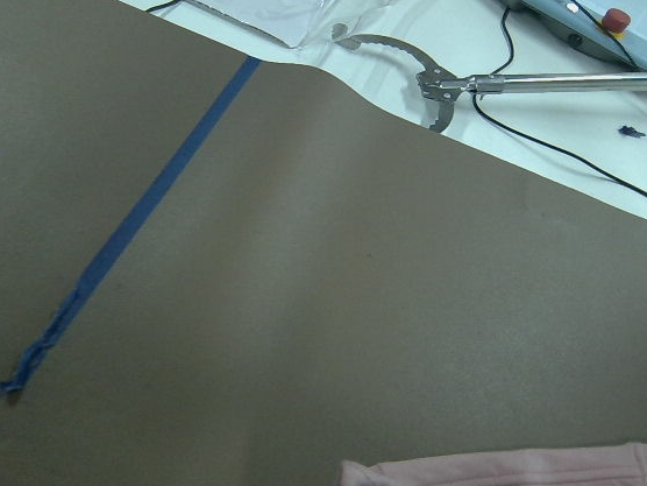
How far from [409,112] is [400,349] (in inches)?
12.64

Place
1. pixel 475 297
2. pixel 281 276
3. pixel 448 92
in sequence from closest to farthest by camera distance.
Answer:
pixel 281 276 → pixel 475 297 → pixel 448 92

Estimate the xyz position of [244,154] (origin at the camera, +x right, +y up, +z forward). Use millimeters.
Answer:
(-47, 53, 320)

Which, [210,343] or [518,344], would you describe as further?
[518,344]

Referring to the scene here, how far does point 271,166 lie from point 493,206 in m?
0.141

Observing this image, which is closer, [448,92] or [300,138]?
[300,138]

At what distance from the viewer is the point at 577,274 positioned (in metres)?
0.326

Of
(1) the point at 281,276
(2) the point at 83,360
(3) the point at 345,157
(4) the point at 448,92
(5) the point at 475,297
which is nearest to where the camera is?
(2) the point at 83,360

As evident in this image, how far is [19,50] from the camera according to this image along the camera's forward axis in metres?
0.326

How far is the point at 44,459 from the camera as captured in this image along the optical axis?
0.691 ft

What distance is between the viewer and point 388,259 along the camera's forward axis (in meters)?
0.301

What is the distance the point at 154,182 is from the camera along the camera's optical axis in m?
0.294

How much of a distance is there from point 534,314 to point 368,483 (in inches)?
5.88

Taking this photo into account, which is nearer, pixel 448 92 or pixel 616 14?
pixel 448 92

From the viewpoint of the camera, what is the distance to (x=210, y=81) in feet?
1.140

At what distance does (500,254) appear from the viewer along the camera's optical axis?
321 millimetres

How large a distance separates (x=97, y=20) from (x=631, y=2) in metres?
0.657

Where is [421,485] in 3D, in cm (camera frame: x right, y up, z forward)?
(4.2, -10.4, 23.6)

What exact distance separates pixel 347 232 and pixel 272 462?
0.422ft

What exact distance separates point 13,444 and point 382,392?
0.518ft

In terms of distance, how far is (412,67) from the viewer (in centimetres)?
57.4

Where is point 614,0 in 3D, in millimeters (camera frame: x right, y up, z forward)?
(367, 305, 686)

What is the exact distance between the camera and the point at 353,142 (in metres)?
0.345
